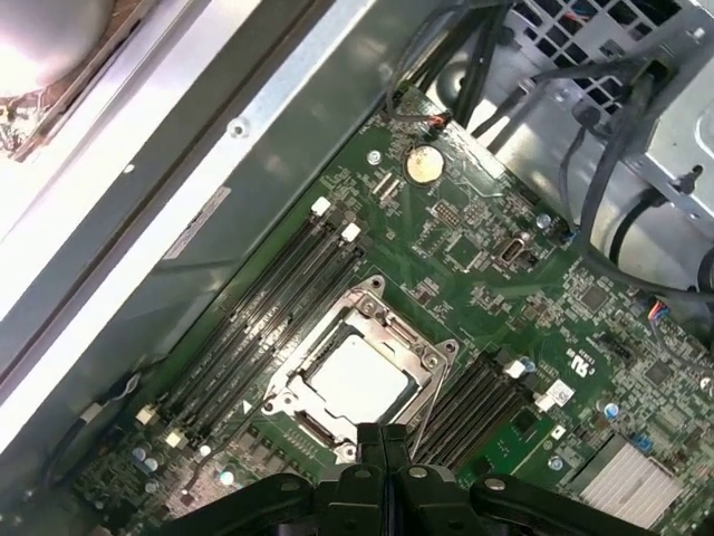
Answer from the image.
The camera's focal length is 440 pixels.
1. Estimate the distance between the camera and the point at [143, 200]. [cm]
9.8 centimeters
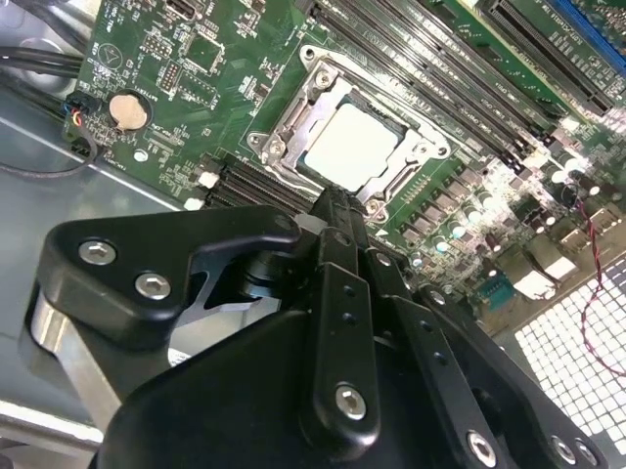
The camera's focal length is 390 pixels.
2. Estimate the distance between the camera and the point at [480, 325]. [cm]
27.5 centimeters
